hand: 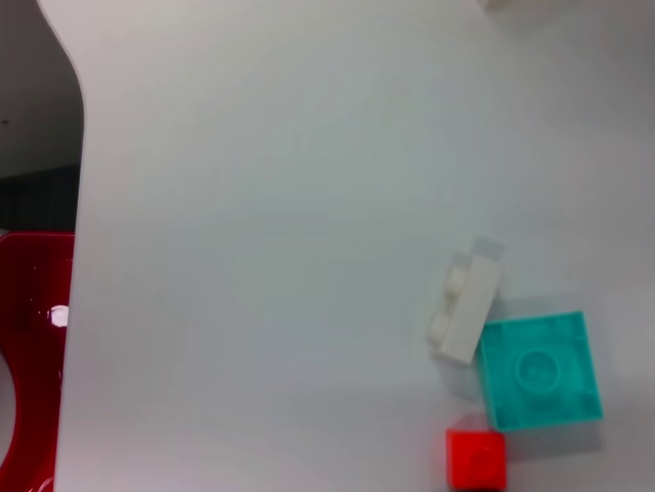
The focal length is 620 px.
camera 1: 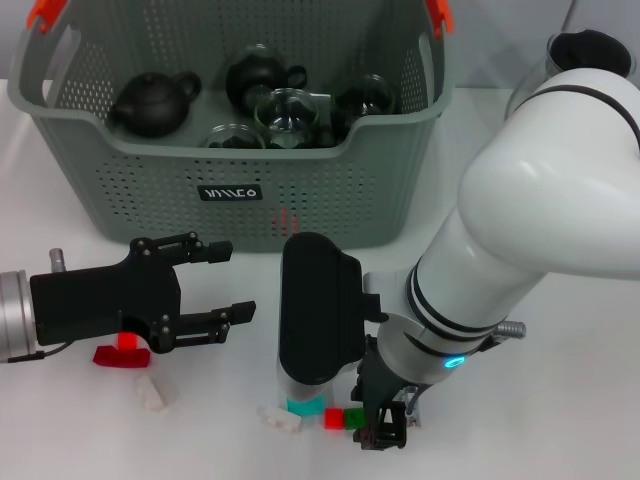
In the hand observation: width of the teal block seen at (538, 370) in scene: 3 cm.
